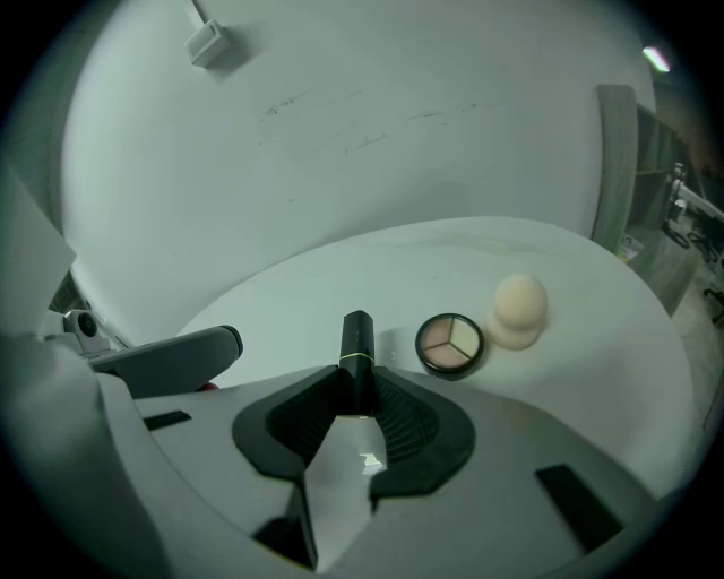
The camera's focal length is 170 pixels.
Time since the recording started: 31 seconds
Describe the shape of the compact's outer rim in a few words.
Round, like a circle
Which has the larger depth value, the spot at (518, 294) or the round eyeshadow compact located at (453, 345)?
The round eyeshadow compact located at (453, 345)
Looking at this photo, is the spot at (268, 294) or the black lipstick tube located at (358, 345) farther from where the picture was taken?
The spot at (268, 294)
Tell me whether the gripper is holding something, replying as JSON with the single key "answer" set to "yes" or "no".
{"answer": "yes"}
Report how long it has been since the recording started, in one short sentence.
It has been 31 seconds since the recording started.
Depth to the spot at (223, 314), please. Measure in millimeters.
372 millimetres
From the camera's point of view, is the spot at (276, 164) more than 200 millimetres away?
Yes
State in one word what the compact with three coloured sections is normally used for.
Makeup
